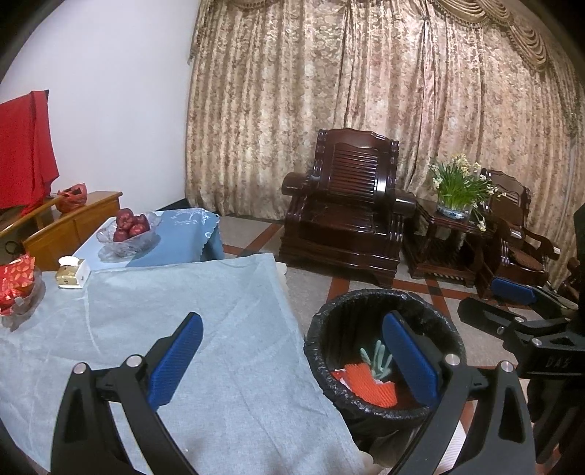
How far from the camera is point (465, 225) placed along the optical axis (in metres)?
1.224

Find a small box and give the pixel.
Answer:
(71, 273)

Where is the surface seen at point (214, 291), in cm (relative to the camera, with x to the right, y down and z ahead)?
(-19.1, 10.3, 51.7)

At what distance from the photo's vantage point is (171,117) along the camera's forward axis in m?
1.830

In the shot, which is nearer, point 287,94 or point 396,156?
point 396,156

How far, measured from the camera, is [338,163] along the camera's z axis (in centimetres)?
174.5

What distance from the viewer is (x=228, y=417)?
254 mm

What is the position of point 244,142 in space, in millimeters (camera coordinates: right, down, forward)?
(-489, -1082, 2059)

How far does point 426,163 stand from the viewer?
5.039 feet

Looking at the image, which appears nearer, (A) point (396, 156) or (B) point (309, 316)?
(B) point (309, 316)

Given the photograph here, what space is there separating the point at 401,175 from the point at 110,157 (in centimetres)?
253.8

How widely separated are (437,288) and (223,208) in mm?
2220

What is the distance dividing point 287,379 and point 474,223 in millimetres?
1686

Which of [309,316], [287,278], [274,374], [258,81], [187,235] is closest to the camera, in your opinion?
[274,374]

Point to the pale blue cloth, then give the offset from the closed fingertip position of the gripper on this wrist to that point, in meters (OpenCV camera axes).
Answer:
(208, 329), offset (-0.168, 0.129, 0.279)

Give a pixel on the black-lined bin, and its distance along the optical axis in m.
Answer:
(321, 351), 0.357 m

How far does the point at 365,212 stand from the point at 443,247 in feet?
2.845

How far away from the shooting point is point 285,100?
1.792 meters

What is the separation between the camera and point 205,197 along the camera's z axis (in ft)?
7.864

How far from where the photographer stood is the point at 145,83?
51.77 inches
